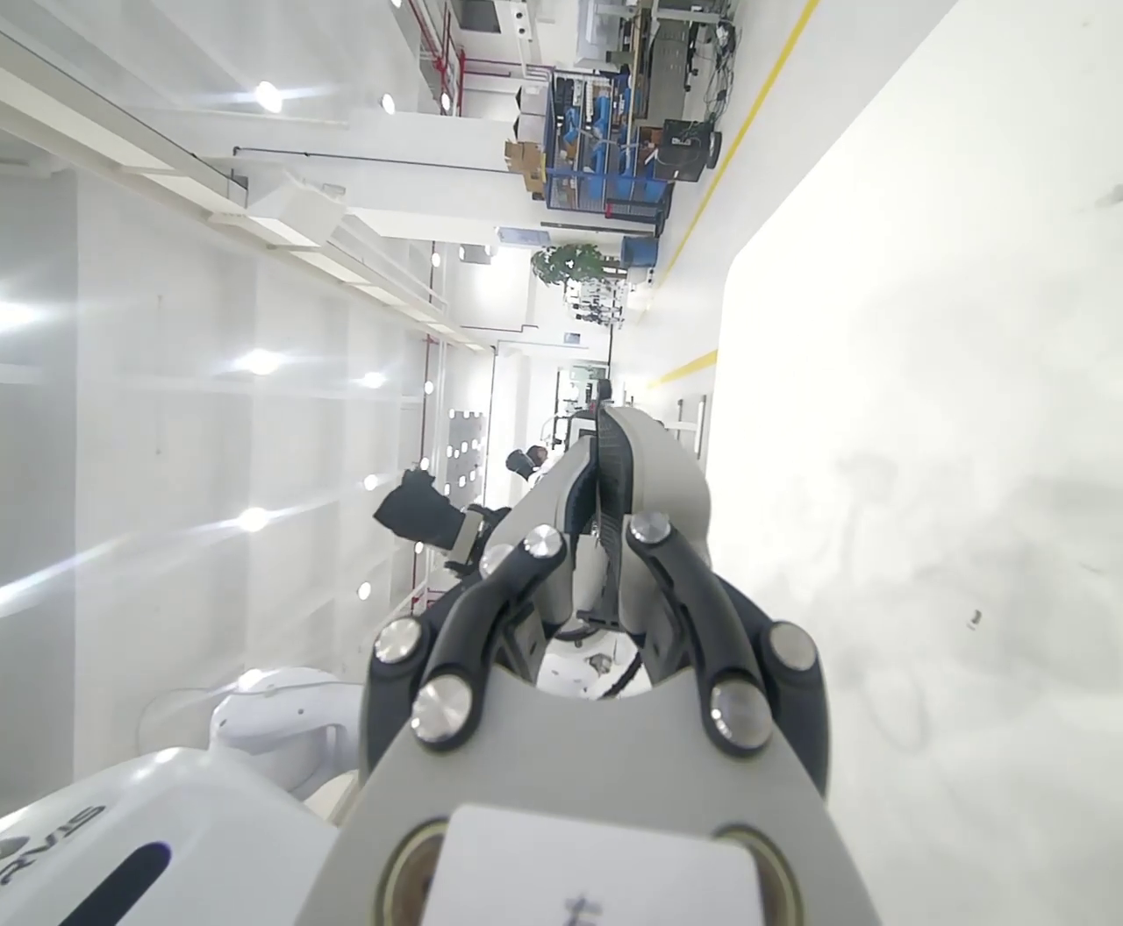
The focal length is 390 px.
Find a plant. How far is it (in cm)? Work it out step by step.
Pixel: (571, 261)
Edges: (532, 269), (605, 258)
Span in pixels = sqrt((605 - 532)^2 + (269 - 258)^2) = 74 px
Real span ≈ 105.4 cm
Distance from the camera = focal length * real span / span in pixels = 390 * 105.4 / 74 = 555.5 cm
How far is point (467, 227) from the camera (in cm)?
474.1
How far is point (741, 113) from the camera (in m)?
2.575
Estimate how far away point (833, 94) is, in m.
1.570
